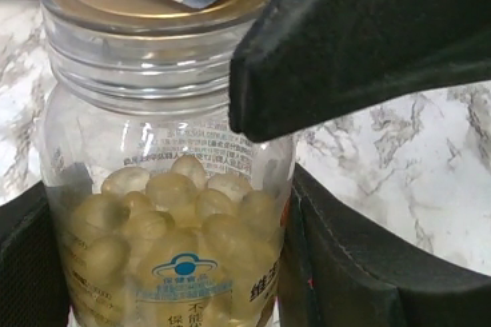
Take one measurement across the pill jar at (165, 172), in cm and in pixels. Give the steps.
Actual size ≈ 4.6 cm
Endpoints: (45, 184), (292, 161)
Apparent size = √((292 - 45)² + (184 - 161)²) = 248 px
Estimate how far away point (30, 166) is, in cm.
41.0
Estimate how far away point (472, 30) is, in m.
0.07
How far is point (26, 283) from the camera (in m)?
0.09
